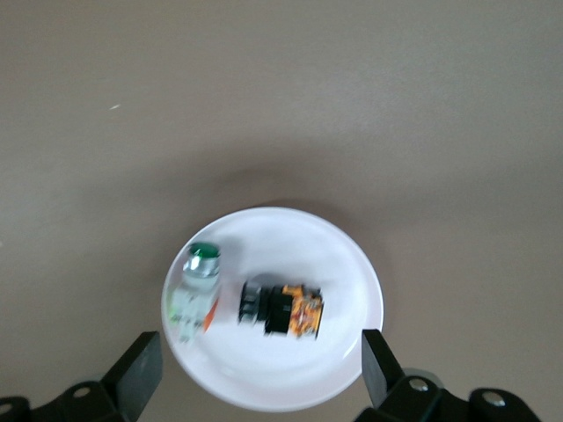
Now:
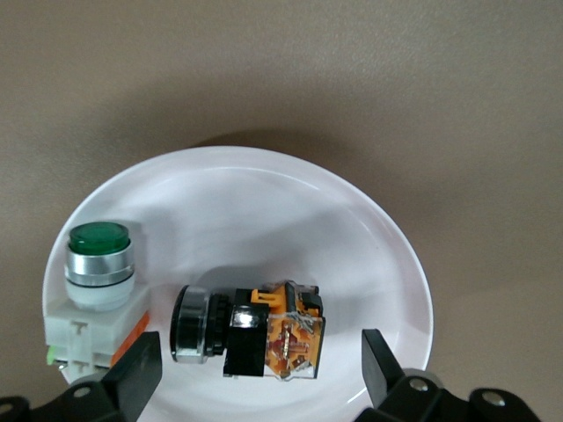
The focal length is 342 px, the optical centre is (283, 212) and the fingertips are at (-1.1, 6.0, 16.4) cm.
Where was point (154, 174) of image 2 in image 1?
[234, 219]
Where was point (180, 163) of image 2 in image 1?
[250, 214]
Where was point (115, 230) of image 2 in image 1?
[212, 247]
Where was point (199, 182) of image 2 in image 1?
[258, 224]
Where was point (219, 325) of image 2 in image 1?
[265, 304]
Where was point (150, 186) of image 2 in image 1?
[231, 225]
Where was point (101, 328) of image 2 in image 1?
[203, 299]
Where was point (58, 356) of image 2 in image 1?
[176, 313]
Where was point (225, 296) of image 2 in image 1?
[268, 289]
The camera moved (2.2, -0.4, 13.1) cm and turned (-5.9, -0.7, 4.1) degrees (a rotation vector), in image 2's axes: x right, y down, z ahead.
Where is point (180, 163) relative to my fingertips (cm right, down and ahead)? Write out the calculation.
In image 1: (250, 214)
Lens distortion: small
Without the rotation = (250, 214) rotated by (5.9, 0.7, -4.1) degrees = (253, 181)
Disparity in x = 253 - 180 = 73 px
Pixels from centre = 253 - 283 = -30 px
Depth = (focal length × move right - pixels from centre × move ahead) / disparity = (342 × 2.2 - (-30) × 13.1) / 73 = (752.4 - (-393)) / 73 = 1145.4 / 73 = 15.7 cm
Right of the camera = (x - centre x) × depth / focal length = (180 - 283) × 15.7 / 342 = -4.7 cm
Down from the camera = (y - centre y) × depth / focal length = (163 - 212) × 15.7 / 342 = -2.2 cm
Offset = (right, down, depth) - fingertips = (-4.7, -2.2, 15.7) - (-1.1, 6.0, 16.4) = (-3.6, -8.2, -0.7) cm
Would closing now pinch that exact spot? no
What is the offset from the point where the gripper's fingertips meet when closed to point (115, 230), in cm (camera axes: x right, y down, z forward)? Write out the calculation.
In image 1: (212, 247)
Lens distortion: small
Without the rotation = (212, 247) rotated by (5.9, 0.7, -4.1) degrees = (218, 216)
Disparity in x = 218 - 115 = 103 px
Pixels from centre = 218 - 283 = -65 px
Depth = (focal length × move right - pixels from centre × move ahead) / disparity = (342 × 2.2 - (-65) × 13.1) / 103 = (752.4 - (-851.5)) / 103 = 1603.9 / 103 = 15.6 cm
Right of the camera = (x - centre x) × depth / focal length = (115 - 283) × 15.6 / 342 = -7.7 cm
Down from the camera = (y - centre y) × depth / focal length = (230 - 212) × 15.6 / 342 = 0.8 cm
Offset = (right, down, depth) - fingertips = (-7.7, 0.8, 15.6) - (-1.1, 6.0, 16.4) = (-6.6, -5.2, -0.8) cm
Would closing now pinch that exact spot? no
